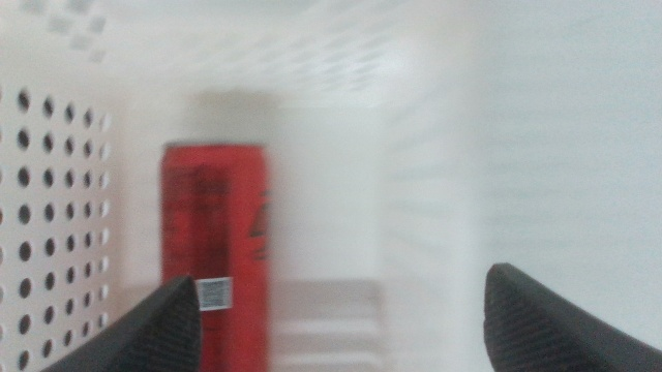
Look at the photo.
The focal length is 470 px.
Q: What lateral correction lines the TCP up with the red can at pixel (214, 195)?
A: 0.058 m to the left, roughly.
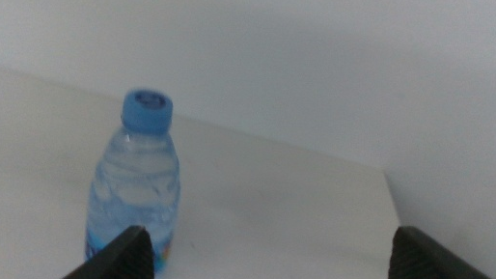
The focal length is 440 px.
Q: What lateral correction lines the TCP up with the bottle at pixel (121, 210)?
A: 0.099 m to the left, roughly.
